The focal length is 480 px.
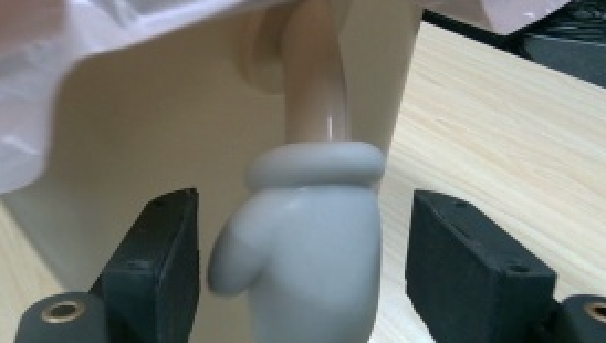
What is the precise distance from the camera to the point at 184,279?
0.273 feet

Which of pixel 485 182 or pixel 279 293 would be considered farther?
pixel 485 182

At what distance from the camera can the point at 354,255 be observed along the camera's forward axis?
0.086m

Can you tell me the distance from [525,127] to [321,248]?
43.1cm

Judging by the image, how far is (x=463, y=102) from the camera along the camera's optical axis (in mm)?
494

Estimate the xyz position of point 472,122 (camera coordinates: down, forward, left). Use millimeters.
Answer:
(-45, 467, -157)

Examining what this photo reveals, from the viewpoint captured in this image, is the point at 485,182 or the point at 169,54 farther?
the point at 485,182

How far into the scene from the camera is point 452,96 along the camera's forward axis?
0.503m

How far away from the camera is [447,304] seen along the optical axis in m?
0.086

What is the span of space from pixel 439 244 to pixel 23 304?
31.4 cm

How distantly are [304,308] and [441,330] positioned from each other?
26mm

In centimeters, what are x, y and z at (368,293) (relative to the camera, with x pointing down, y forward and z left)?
(2.2, 8.7, -1.2)

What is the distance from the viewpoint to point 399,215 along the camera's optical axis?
0.373 m

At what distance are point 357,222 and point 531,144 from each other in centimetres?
40.4

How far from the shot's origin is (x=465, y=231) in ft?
0.278

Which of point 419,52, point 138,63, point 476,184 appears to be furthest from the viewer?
point 419,52

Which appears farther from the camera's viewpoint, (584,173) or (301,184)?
(584,173)

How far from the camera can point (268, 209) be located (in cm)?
8.8

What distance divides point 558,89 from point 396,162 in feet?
0.711

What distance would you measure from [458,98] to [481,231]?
44.0 cm

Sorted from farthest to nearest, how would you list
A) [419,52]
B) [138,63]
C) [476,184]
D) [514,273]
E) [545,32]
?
[545,32] > [419,52] > [476,184] > [138,63] > [514,273]

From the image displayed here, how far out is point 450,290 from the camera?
85 millimetres

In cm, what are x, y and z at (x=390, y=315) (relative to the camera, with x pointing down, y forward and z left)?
(9.1, 30.5, -5.5)
